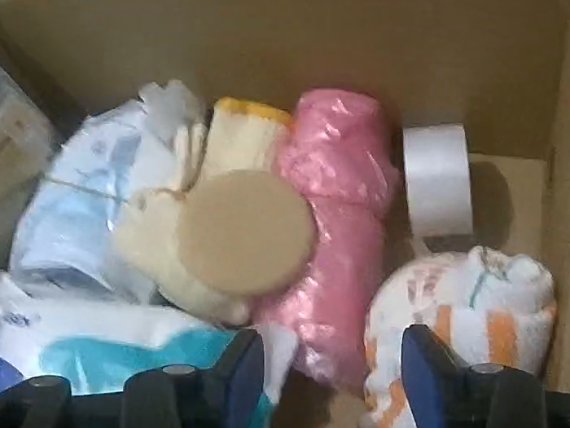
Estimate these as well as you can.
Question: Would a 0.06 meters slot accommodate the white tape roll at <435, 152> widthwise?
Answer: yes

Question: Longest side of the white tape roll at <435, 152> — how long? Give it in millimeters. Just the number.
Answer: 45

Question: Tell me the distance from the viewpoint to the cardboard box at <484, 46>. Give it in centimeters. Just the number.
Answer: 22.5

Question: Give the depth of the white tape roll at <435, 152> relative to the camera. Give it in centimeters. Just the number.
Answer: 24.3

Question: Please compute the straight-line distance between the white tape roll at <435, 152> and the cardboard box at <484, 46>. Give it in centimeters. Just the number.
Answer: 4.7

